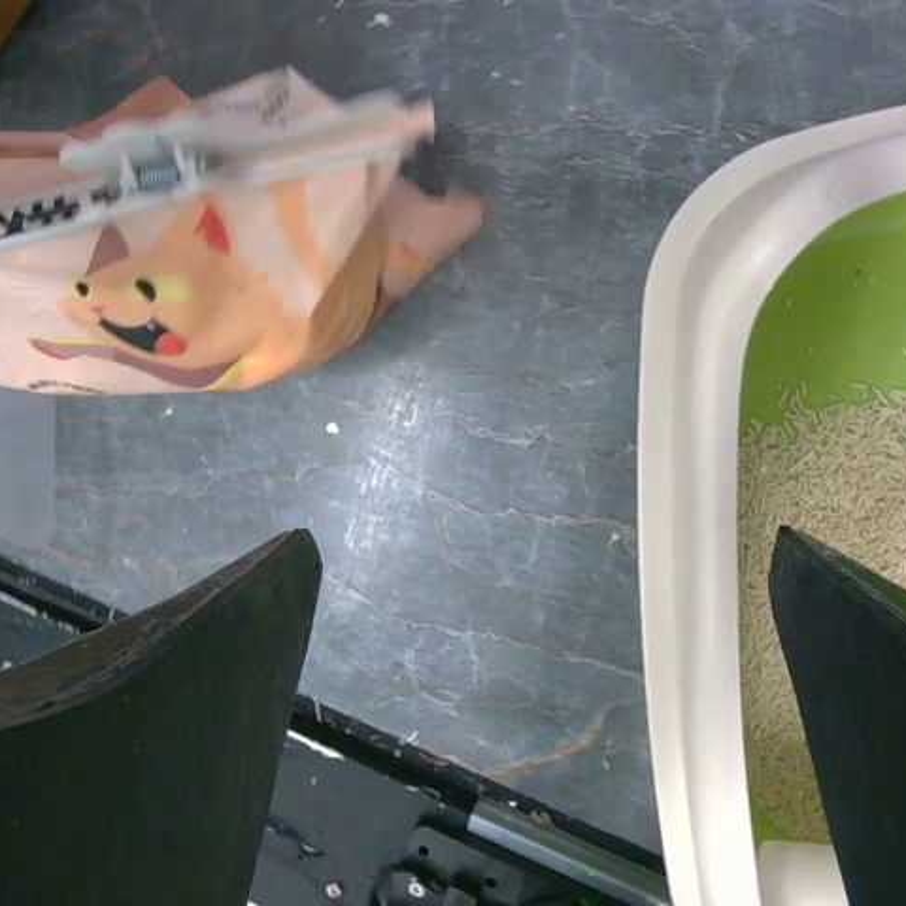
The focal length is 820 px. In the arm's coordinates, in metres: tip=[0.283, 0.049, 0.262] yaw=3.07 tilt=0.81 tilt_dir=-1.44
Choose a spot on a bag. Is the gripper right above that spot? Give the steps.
Bag: pixel (180, 274)
Going straight down, the gripper lands at: (634, 457)
Gap right in the picture: about -0.172 m
Gap up in the picture: about 0.072 m
Picture right, in the arm's axes = (cos(yaw), sin(yaw)) = (cos(3.07), sin(3.07)) = (-0.997, 0.072)
Picture up, in the arm's axes = (-sin(yaw), cos(yaw)) = (-0.072, -0.997)
Move = gap right * picture right + gap up * picture up = -0.172 * (-0.997, 0.072) + 0.072 * (-0.072, -0.997) = (0.166, -0.084) m
Goal = tip + move = (0.283, 0.049) + (0.166, -0.084) = (0.449, -0.035) m
Length of the move = sqrt(0.166^2 + (-0.084)^2) = 0.186 m
Lined up (within 0.02 m)? 0.186 >= 0.02, so no
